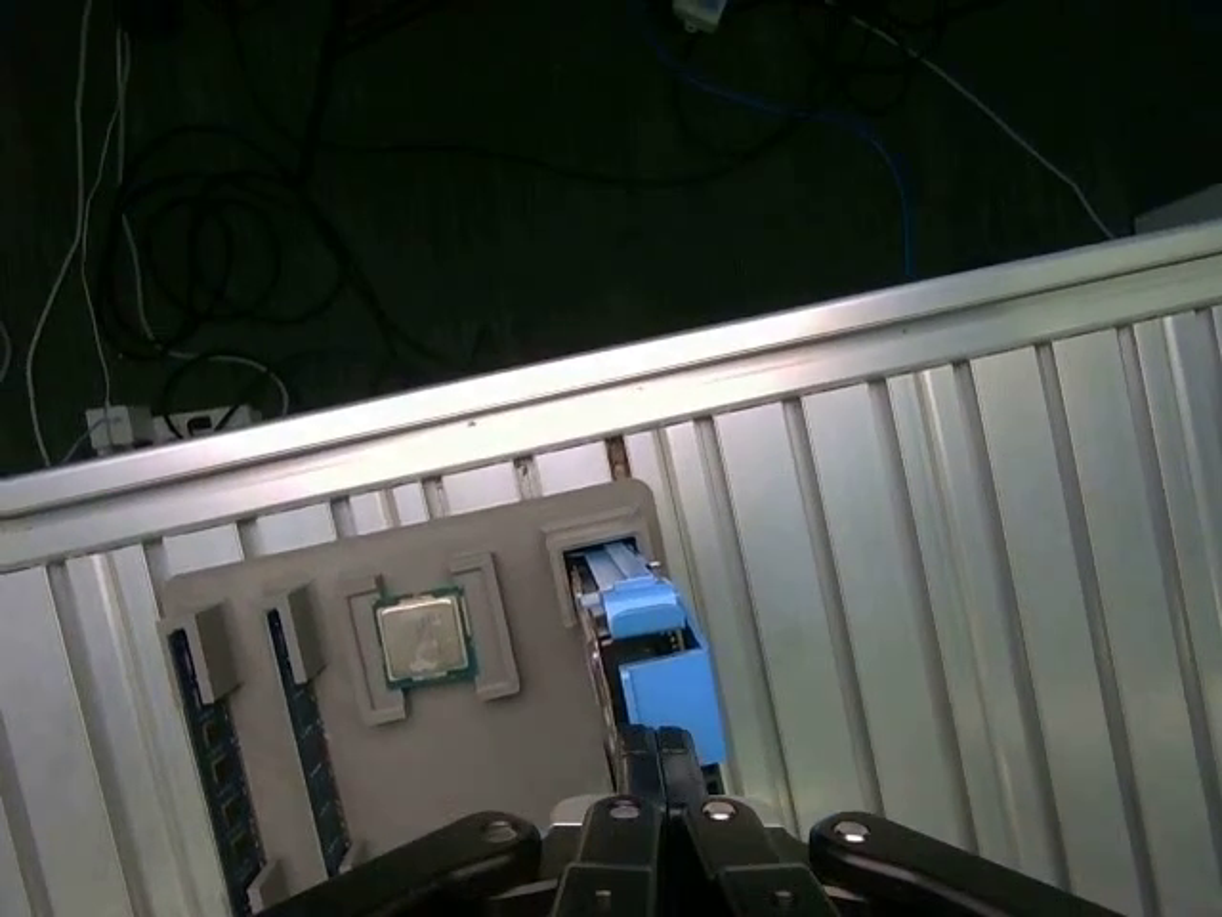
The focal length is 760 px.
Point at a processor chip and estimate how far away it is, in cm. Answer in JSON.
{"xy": [422, 629], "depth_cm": 30.1}
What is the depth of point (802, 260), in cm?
117.7
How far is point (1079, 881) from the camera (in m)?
0.345
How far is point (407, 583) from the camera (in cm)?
30.8
